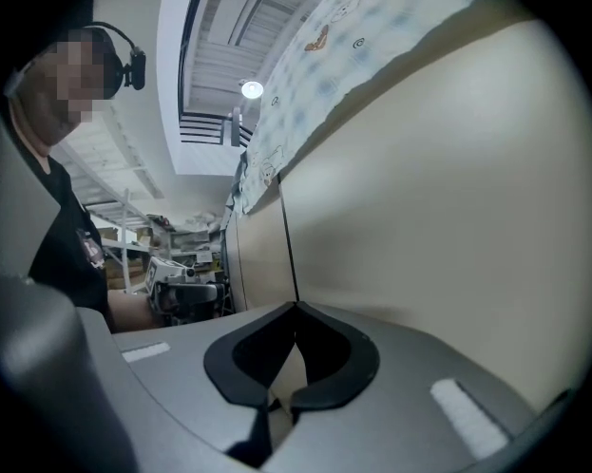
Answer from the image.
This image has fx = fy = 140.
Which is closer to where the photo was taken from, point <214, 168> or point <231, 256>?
point <231, 256>
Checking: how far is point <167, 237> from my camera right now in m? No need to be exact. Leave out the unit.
2.3
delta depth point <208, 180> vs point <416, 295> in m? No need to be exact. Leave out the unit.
1.9
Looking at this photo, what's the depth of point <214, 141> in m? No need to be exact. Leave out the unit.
2.1
